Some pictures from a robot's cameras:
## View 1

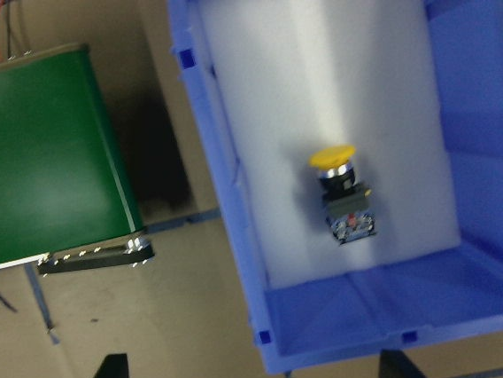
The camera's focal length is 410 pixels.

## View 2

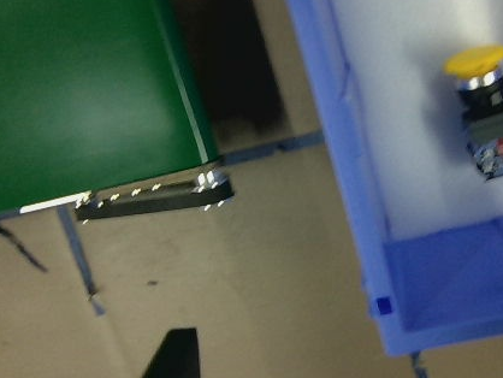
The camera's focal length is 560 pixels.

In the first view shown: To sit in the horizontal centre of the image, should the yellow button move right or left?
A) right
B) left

B)

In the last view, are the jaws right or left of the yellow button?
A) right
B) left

B)

